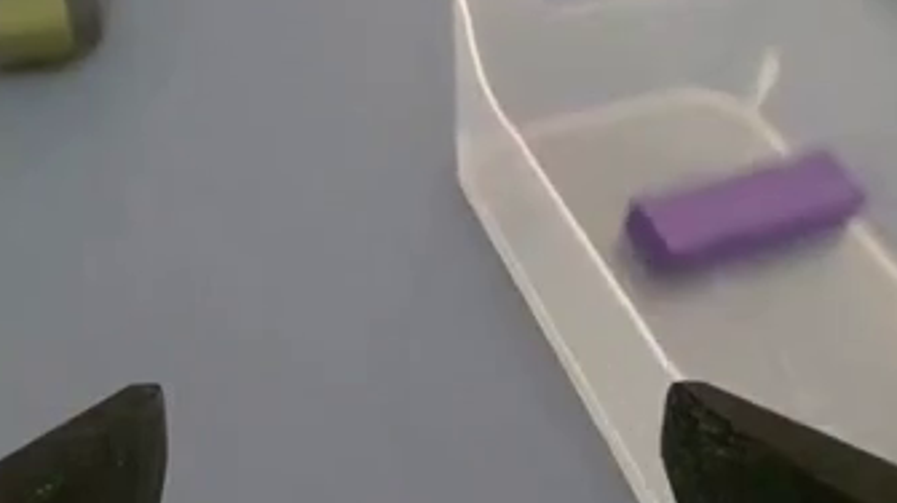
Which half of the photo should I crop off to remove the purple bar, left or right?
Right
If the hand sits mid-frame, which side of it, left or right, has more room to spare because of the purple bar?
Left
